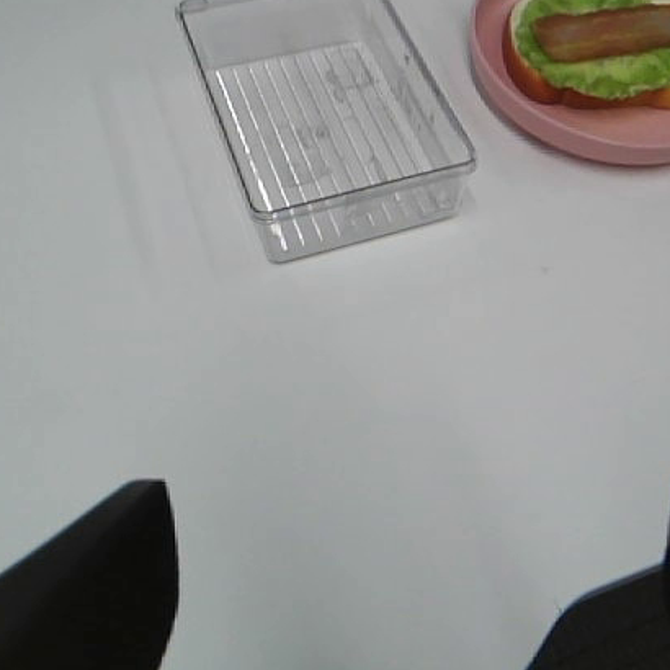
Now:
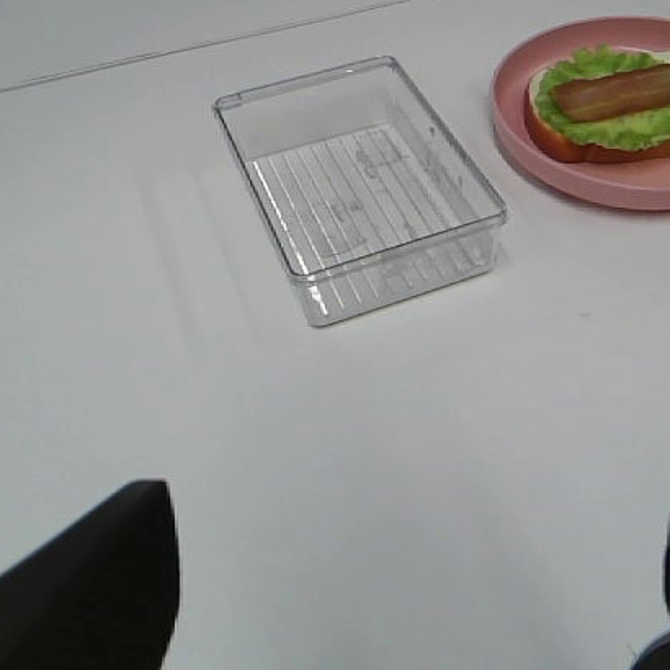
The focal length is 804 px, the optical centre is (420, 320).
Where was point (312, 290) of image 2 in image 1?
[274, 226]
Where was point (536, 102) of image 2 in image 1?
[517, 34]
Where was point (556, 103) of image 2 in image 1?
[536, 38]
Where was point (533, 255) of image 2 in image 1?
[499, 202]
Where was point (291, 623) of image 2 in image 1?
[237, 563]
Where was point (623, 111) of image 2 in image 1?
[604, 54]
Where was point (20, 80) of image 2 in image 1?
out of view
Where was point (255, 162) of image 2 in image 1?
[218, 72]
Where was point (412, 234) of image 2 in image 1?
[379, 170]
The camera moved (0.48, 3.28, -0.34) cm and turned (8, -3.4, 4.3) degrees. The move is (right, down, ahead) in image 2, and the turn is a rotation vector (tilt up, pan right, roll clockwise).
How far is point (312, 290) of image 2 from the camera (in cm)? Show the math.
Match in image 1: (274, 226)
Lens distortion: small
Corrected for the turn = (274, 226) rotated by (-8, 3.4, -4.3) degrees = (321, 348)
Parallax in y = 348 - 290 = 58 px
Pixels from centre = 348 - 320 = 28 px
Depth = (focal length × move down - pixels from centre × move ahead) / parallax = (804 × 3.28 - 28 × (-0.34)) / 58 = (2637.12 - (-9.52)) / 58 = 2646.64 / 58 = 45.6 cm
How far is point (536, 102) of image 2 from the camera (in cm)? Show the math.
Match in image 1: (517, 34)
Lens distortion: small
Corrected for the turn = (517, 34) rotated by (-8, 3.4, -4.3) degrees = (544, 146)
Parallax in y = 146 - 102 = 44 px
Pixels from centre = 146 - 320 = -174 px
Depth = (focal length × move down - pixels from centre × move ahead) / parallax = (804 × 3.28 - (-174) × (-0.34)) / 44 = (2637.12 - 59.16) / 44 = 2577.96 / 44 = 58.6 cm
